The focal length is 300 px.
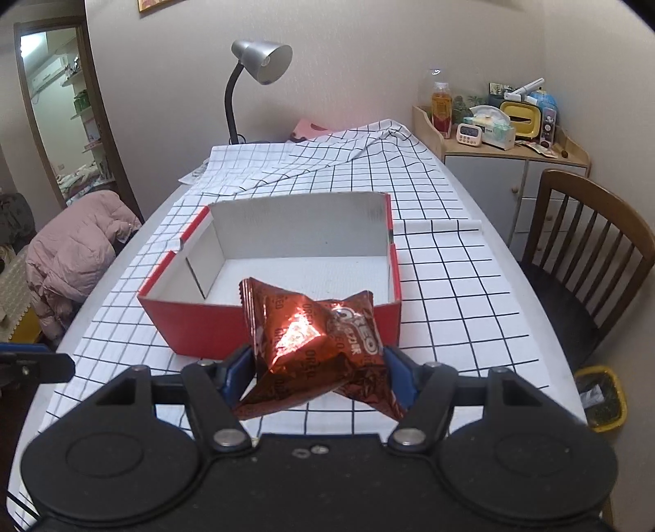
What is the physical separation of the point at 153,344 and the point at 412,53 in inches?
44.85

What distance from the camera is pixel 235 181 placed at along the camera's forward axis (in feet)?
2.462

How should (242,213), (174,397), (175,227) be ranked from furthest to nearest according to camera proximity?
(175,227)
(242,213)
(174,397)

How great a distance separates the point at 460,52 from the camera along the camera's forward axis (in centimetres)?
79.1

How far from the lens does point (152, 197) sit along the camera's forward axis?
123.3 centimetres

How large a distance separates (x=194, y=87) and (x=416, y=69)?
32.39 inches

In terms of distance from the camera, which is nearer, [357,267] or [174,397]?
[174,397]

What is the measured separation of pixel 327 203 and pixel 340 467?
1.318ft

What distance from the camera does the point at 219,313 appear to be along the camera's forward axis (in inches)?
10.92

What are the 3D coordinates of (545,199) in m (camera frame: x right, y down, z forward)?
(0.687, -0.243, 0.729)

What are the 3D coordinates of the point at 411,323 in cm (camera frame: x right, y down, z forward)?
(11.1, 5.6, 36.5)

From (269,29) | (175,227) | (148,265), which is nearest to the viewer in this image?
(148,265)

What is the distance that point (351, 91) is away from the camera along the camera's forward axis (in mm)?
941

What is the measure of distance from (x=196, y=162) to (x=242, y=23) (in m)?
0.600

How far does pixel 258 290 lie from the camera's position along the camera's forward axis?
0.143 m

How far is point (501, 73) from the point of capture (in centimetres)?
80.8

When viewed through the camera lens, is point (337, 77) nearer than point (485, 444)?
No

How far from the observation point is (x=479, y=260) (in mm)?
434

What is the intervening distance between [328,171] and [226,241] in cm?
39.6

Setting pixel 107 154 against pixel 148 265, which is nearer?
pixel 148 265

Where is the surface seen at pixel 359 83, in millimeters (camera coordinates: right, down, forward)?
(133, -693, 919)

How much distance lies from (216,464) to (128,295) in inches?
21.11

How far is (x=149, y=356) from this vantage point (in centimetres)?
36.5
